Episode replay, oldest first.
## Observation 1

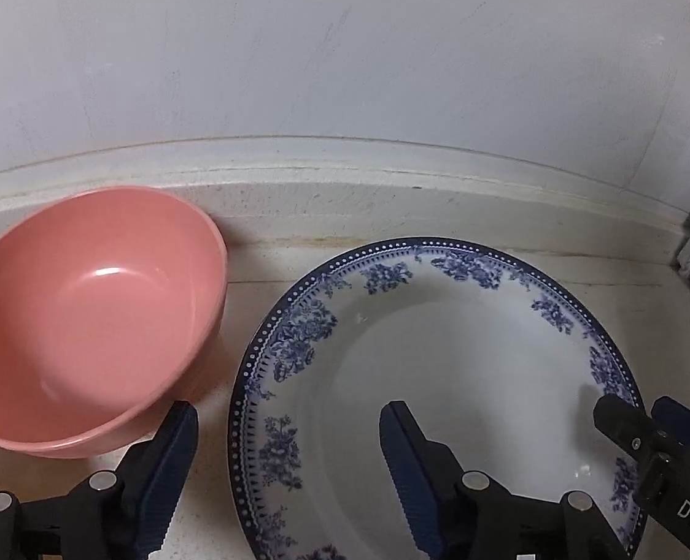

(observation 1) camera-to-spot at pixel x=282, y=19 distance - 13.6 centimeters
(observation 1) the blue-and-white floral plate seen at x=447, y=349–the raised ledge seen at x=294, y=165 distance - 12.0 centimeters
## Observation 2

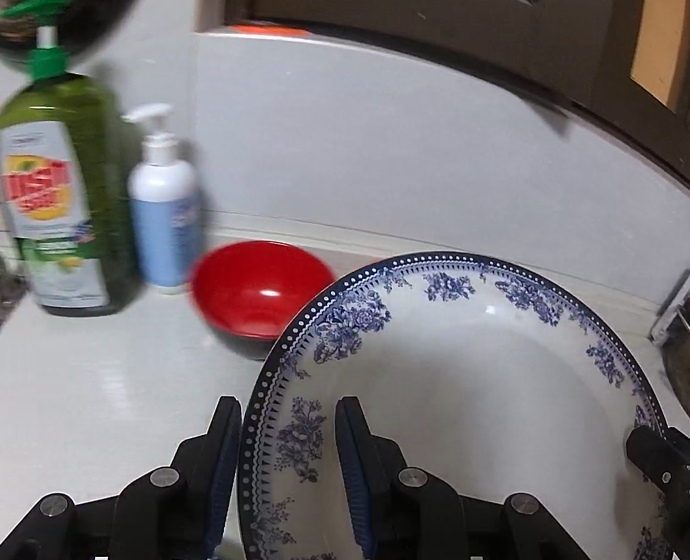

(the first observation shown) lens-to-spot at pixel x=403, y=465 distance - 9.2 centimeters
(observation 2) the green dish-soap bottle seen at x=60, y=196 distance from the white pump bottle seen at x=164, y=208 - 8.9 centimeters
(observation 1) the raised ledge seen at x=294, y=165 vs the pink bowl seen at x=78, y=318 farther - the raised ledge
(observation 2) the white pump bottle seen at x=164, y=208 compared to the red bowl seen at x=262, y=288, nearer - the white pump bottle
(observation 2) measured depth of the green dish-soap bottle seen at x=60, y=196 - 21.4 centimeters
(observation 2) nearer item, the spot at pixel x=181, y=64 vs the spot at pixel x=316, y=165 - the spot at pixel x=181, y=64
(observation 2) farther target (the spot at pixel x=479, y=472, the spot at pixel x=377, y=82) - the spot at pixel x=377, y=82
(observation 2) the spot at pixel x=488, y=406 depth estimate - 16.9 centimeters
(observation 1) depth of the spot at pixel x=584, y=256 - 25.8 centimeters
